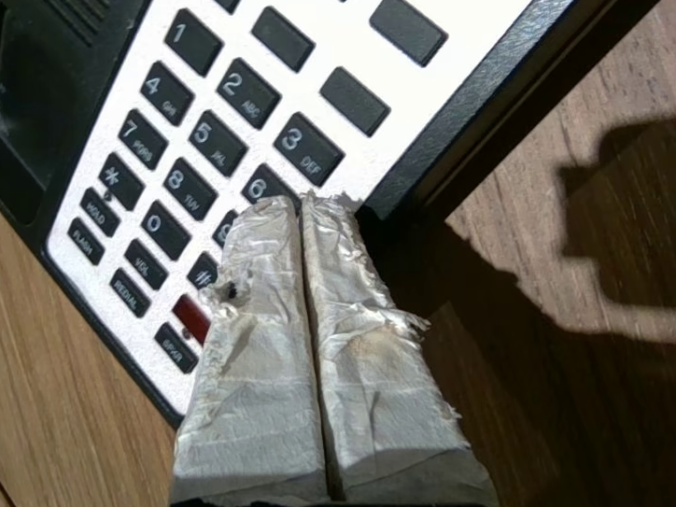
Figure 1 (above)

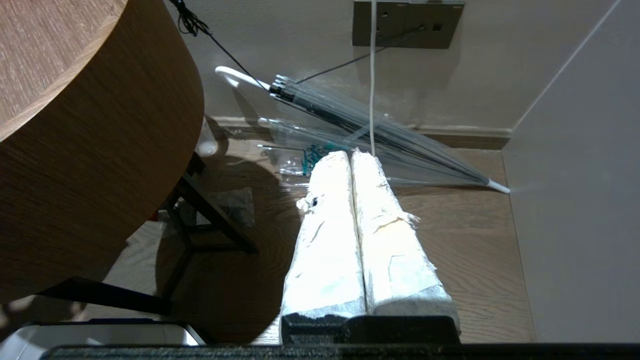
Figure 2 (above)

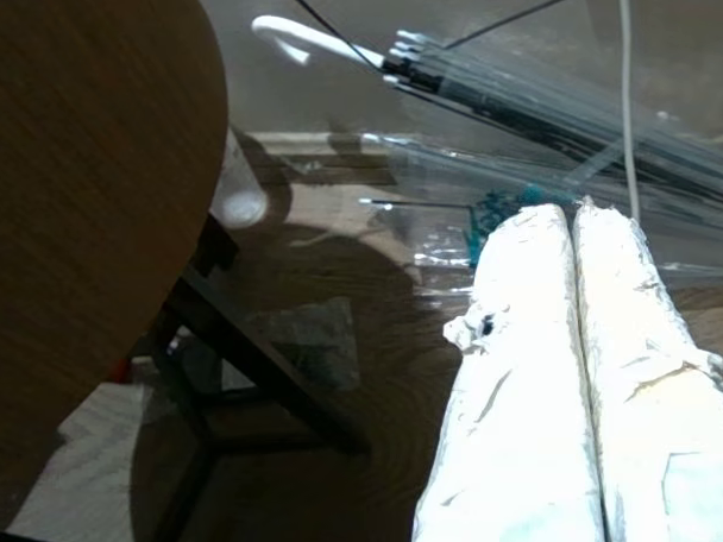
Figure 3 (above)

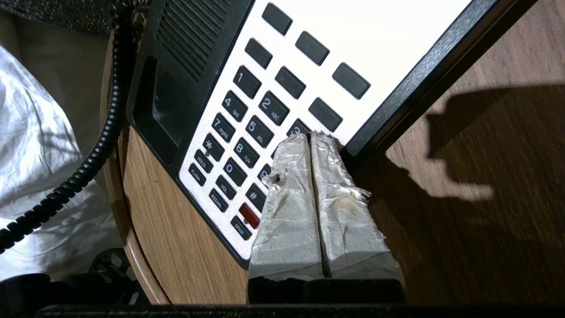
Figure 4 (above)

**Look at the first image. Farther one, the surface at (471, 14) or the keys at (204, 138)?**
keys at (204, 138)

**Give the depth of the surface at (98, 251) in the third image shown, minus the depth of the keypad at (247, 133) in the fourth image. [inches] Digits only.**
6.9

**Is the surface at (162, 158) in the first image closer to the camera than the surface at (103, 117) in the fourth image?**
Yep.

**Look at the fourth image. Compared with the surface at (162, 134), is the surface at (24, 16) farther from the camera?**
Yep.

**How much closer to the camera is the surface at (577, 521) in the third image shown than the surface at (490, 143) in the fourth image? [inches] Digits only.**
2.4

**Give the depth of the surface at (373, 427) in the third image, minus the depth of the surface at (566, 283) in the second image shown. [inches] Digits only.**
8.2

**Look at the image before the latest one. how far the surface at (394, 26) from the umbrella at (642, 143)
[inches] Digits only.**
9.6

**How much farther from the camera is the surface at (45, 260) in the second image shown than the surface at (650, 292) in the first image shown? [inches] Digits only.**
4.3

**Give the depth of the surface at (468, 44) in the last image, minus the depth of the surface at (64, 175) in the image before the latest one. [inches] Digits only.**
-8.1

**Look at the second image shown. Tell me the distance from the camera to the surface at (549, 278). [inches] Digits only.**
24.3

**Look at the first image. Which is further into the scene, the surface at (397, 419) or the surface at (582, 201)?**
surface at (582, 201)

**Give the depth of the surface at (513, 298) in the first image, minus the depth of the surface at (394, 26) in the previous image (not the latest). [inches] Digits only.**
-20.4

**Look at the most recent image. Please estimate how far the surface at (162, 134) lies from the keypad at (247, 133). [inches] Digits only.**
3.8

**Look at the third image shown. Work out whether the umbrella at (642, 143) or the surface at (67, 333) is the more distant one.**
umbrella at (642, 143)

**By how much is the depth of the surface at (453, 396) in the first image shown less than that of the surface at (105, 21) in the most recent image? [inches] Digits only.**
8.0

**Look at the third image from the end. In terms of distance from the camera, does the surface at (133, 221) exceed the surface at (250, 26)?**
Nope.

